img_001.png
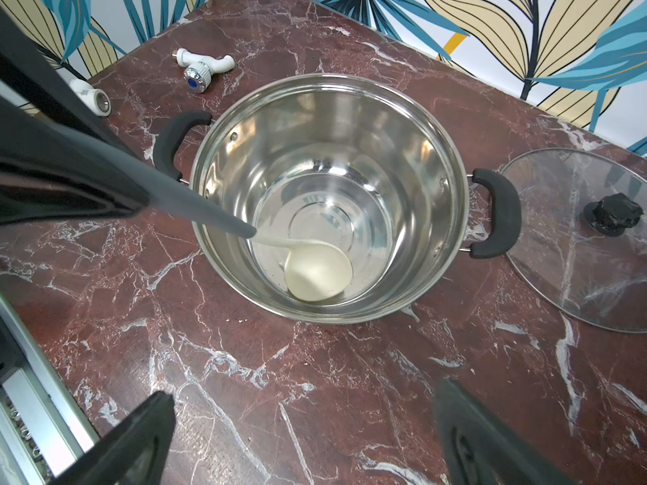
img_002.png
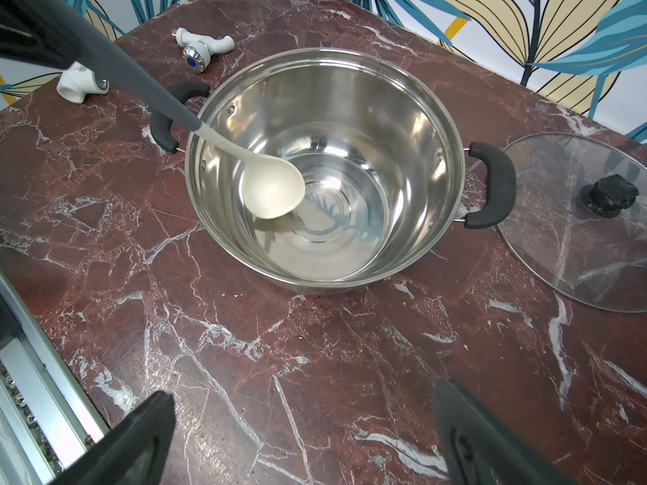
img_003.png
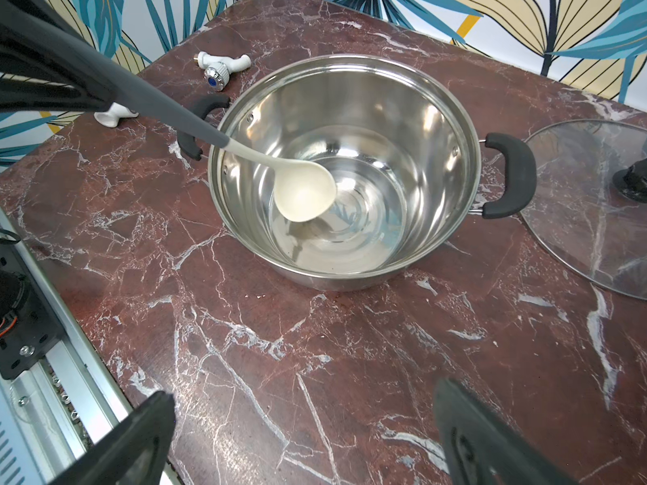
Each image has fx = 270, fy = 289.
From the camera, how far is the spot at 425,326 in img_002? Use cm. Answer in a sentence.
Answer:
Seen from the camera, the spot at 425,326 in img_002 lies at a depth of 32.0 cm.
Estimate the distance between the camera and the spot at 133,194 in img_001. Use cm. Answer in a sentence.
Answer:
The depth of the spot at 133,194 in img_001 is 10.4 cm.
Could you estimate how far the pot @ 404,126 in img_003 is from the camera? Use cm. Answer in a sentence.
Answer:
The distance between the lens and the pot @ 404,126 in img_003 is 33.2 cm.
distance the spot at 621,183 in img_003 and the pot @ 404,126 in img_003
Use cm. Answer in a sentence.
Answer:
In the real scene, the spot at 621,183 in img_003 and the pot @ 404,126 in img_003 are separated by 26.2 cm, point to point.
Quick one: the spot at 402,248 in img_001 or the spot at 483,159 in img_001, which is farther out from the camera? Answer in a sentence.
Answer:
From the camera's viewpoint, the farther of the spot at 483,159 in img_001 and the spot at 402,248 in img_001 is the spot at 483,159 in img_001.
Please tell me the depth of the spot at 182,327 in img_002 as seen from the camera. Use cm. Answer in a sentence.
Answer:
The photo places the spot at 182,327 in img_002 at a depth of 30.0 cm.
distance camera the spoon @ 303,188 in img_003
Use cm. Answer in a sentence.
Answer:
The estimated depth of the spoon @ 303,188 in img_003 from the camera is 32.8 cm.
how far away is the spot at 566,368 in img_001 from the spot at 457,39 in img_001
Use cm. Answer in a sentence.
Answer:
The spot at 566,368 in img_001 lies at a distance from the spot at 457,39 in img_001 of about 49.7 cm.
